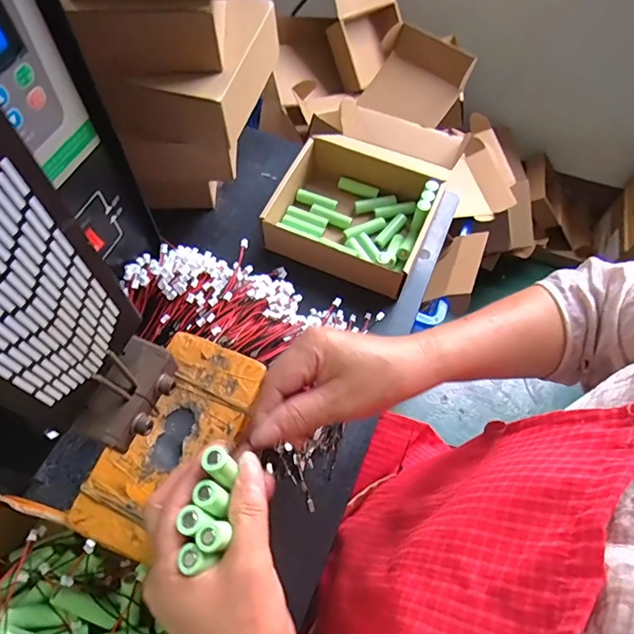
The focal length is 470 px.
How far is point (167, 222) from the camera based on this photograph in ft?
1.757

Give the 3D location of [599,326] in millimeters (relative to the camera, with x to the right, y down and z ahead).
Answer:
(207, 7, 345)

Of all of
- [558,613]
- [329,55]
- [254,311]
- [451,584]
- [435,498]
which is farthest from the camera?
[329,55]

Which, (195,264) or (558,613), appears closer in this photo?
(558,613)

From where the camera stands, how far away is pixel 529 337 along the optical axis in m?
0.335

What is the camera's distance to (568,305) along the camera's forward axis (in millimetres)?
351

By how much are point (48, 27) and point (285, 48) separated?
2.933ft

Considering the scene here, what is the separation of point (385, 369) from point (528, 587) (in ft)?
0.425

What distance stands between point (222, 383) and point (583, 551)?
241 mm

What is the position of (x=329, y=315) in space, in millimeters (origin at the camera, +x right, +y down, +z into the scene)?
(13, -1, 472)

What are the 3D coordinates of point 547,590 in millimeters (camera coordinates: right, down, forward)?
(102, 121, 207)

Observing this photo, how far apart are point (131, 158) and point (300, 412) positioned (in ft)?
1.122

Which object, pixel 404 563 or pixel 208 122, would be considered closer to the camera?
pixel 404 563

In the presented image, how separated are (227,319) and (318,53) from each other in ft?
2.875

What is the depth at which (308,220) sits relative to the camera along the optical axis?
0.534m

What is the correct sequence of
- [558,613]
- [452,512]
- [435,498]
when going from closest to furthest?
1. [558,613]
2. [452,512]
3. [435,498]

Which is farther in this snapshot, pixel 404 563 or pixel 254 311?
pixel 254 311

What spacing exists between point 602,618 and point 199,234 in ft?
1.578

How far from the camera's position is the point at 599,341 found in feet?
1.129

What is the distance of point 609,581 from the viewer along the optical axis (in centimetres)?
18.7

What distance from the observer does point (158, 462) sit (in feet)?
1.057

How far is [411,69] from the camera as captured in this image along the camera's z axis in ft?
3.180

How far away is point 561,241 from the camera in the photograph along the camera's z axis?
1.357 m
